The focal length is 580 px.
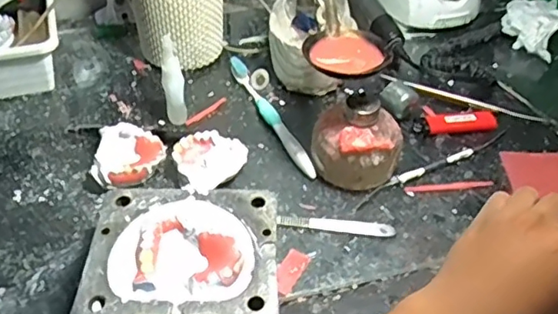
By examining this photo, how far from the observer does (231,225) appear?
41.3 cm

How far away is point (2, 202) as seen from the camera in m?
0.477

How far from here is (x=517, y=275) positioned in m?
0.365

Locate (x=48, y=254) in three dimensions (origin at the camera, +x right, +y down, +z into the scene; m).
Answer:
(-0.174, 0.073, 0.439)

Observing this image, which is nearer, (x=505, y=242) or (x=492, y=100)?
(x=505, y=242)

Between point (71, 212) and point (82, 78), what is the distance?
0.619 feet

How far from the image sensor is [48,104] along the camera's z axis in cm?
57.1

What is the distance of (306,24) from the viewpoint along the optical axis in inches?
22.62

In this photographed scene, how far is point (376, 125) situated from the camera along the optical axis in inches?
18.84

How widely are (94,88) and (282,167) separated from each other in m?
0.219

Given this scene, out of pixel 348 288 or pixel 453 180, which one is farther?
pixel 453 180

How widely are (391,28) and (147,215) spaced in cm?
33.8

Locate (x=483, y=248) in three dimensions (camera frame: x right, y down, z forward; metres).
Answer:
(0.136, 0.060, 0.385)

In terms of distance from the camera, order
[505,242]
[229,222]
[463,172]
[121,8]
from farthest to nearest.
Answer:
[121,8] → [463,172] → [229,222] → [505,242]

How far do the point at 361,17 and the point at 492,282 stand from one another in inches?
14.65

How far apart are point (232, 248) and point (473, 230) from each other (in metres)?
0.170

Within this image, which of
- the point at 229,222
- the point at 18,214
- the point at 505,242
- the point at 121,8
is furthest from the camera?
the point at 121,8

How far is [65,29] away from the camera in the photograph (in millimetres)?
675

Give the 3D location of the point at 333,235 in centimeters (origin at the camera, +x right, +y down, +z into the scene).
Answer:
(4.3, 6.2, 46.0)

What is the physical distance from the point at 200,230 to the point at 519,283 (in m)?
0.213

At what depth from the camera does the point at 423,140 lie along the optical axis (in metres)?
0.547

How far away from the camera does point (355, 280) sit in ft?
1.420

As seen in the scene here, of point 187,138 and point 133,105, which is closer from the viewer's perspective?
point 187,138
